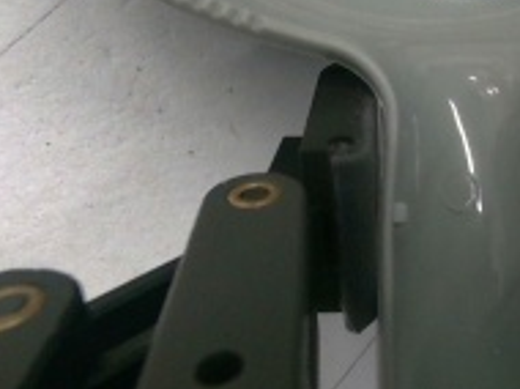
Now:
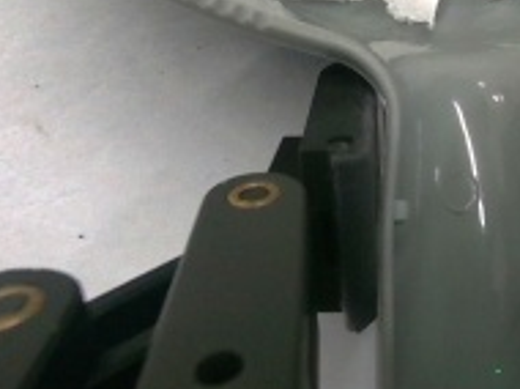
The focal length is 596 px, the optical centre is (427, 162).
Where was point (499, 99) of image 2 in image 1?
moved
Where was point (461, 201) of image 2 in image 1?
moved
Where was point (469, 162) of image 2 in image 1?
moved
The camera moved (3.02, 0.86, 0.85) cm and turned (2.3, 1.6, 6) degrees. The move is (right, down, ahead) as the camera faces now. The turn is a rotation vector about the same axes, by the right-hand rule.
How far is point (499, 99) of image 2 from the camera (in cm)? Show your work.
Match in image 1: it moved, so can't triangulate
Depth ~ 9.8 cm
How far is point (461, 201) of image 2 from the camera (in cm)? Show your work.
Match in image 1: it moved, so can't triangulate
Depth ~ 9.0 cm
